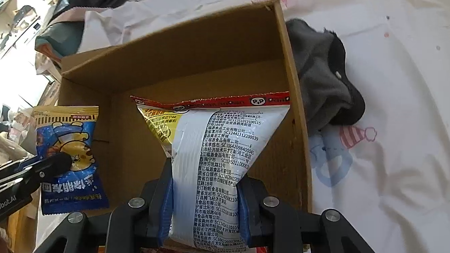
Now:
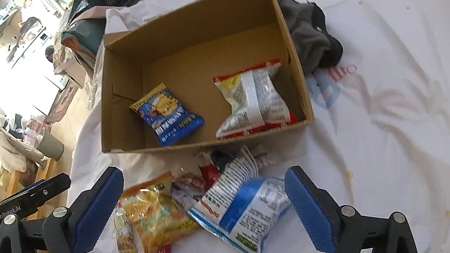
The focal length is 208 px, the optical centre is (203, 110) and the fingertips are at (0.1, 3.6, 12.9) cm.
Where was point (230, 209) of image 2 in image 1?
out of view
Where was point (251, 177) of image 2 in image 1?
out of view
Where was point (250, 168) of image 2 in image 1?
out of view
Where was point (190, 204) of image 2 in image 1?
out of view
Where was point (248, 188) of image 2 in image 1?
out of view
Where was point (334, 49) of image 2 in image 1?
[355, 107]
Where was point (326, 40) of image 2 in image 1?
[347, 95]
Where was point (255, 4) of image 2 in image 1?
[259, 32]
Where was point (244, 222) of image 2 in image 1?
out of view
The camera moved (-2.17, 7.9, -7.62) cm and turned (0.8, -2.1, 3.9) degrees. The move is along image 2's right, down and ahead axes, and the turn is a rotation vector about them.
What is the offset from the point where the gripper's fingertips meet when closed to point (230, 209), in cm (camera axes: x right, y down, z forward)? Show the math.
Same point in image 1: out of view, so can't triangulate
Estimated depth ≈ 19.9 cm
Right of the camera ≈ 2.8 cm
Down from the camera ≈ 10.3 cm
Offset = (right, down, depth) - fingertips = (2.8, 10.3, 19.9) - (0.1, 3.6, 12.9) = (2.7, 6.7, 7.0) cm
Between the fingers? no
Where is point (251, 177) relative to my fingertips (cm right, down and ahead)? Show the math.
Same point in image 1: out of view, so can't triangulate
Estimated depth ≈ 22.1 cm
Right of the camera ≈ 5.4 cm
Down from the camera ≈ 7.5 cm
Offset = (right, down, depth) - fingertips = (5.4, 7.5, 22.1) - (0.1, 3.6, 12.9) = (5.3, 3.9, 9.2) cm
Between the fingers? no
